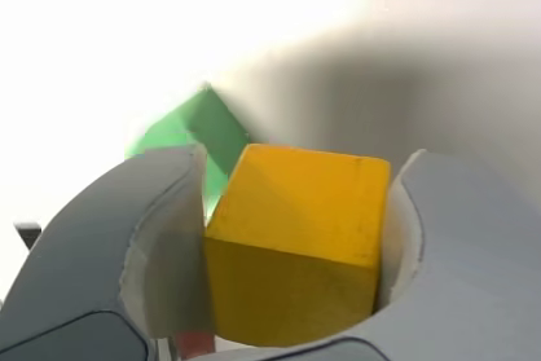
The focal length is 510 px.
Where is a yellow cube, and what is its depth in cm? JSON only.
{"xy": [291, 234], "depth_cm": 10.4}
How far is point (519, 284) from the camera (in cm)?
6.7
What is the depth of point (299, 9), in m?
0.20
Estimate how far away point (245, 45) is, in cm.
21.9
